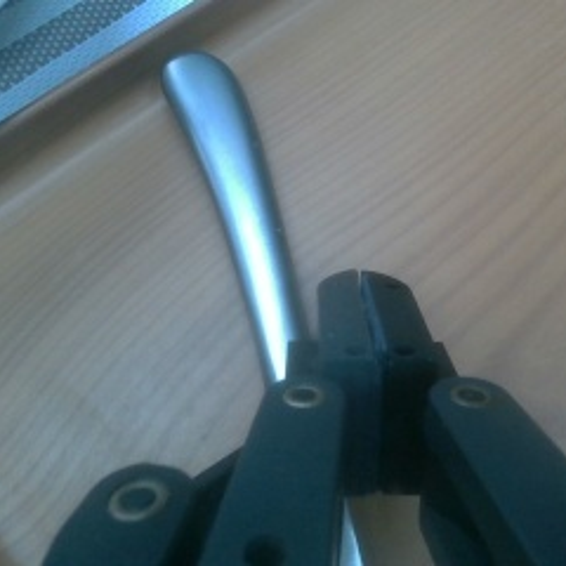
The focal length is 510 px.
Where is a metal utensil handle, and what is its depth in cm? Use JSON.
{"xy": [234, 189], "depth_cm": 11.9}
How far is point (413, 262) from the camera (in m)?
0.12
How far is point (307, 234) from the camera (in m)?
0.12
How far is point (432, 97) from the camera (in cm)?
13.4
